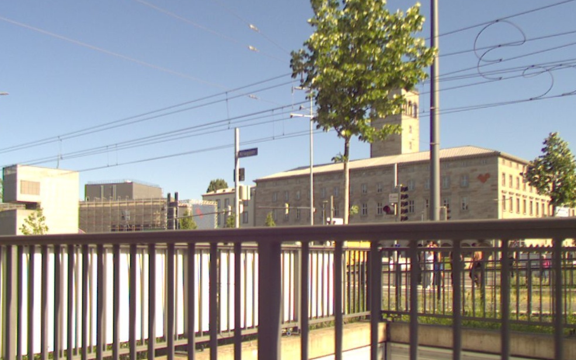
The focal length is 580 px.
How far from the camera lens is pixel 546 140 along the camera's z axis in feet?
75.5

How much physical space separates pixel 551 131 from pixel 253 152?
13120 mm

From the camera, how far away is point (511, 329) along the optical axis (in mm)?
7089

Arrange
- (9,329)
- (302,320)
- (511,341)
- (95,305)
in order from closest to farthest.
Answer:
(302,320) → (511,341) → (9,329) → (95,305)

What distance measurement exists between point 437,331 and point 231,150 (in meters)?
9.35

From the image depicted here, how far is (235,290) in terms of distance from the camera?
222 inches

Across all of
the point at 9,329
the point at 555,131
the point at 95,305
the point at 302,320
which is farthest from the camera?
the point at 555,131

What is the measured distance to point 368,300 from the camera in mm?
7830

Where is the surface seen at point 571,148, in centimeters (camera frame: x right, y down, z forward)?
(1026, -104, 2278)

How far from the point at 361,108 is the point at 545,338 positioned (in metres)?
4.74

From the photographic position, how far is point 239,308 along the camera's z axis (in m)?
5.67

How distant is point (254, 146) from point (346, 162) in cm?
592

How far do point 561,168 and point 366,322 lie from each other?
17.5m

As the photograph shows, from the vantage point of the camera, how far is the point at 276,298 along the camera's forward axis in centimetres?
624

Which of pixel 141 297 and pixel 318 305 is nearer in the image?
pixel 141 297

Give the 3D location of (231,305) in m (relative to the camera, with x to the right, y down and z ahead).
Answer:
(-0.56, 1.20, 5.61)

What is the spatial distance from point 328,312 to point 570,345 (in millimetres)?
2645

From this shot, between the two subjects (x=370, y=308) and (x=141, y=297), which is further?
(x=370, y=308)

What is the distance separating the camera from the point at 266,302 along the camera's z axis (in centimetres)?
605

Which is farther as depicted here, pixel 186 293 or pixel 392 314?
pixel 392 314

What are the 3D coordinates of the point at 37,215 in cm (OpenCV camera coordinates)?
(-2919, 388, 6526)

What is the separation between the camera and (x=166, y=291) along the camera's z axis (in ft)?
16.3

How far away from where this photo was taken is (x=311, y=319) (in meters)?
6.63
